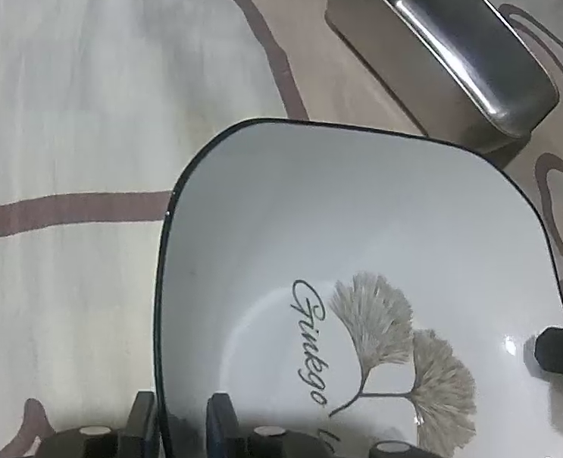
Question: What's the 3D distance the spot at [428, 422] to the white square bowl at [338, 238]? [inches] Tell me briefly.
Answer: Roughly 3.2 inches.

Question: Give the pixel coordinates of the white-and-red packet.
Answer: I'd need a view that shows the white-and-red packet, and this one doesn't.

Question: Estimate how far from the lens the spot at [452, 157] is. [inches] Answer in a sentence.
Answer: That's 8.9 inches.

